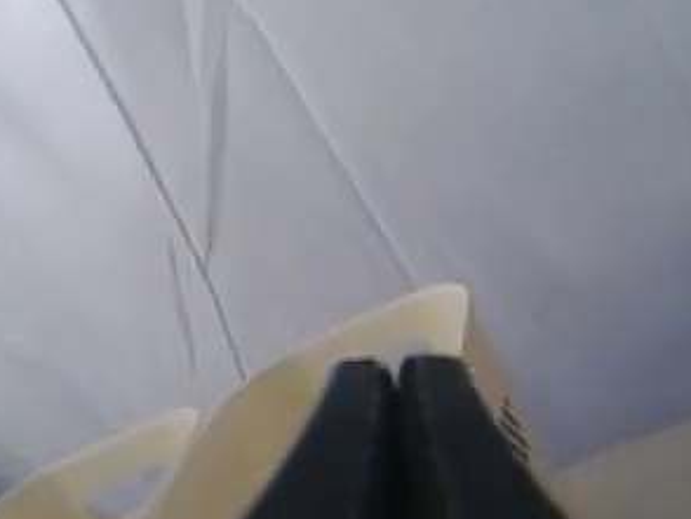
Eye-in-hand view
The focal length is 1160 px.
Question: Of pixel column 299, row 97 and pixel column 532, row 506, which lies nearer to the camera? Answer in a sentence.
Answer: Comparing pixel column 299, row 97 and pixel column 532, row 506, the smaller distance from the camera belongs to pixel column 532, row 506.

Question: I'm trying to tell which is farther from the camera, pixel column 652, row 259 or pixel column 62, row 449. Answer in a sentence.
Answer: Of pixel column 652, row 259 and pixel column 62, row 449, the camera is farther from pixel column 62, row 449.

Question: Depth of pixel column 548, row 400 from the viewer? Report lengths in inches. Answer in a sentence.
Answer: Pixel column 548, row 400 appears at a camera distance of 34.7 in.

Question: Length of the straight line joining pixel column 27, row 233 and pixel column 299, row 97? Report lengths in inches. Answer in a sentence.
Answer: The actual distance between pixel column 27, row 233 and pixel column 299, row 97 is close to 10.1 in.

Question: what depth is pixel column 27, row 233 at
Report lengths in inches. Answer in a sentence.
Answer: From where the picture was taken, pixel column 27, row 233 is about 36.6 in away.

